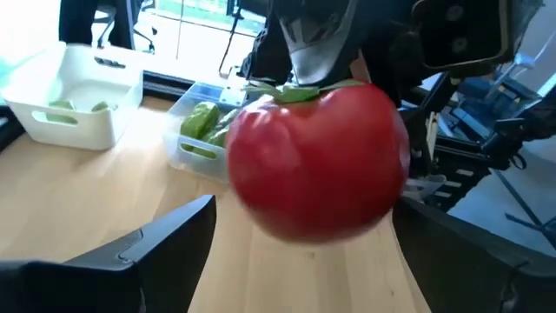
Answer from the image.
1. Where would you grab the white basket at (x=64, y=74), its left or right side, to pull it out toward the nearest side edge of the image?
left
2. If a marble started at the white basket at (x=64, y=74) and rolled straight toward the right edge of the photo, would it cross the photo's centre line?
yes
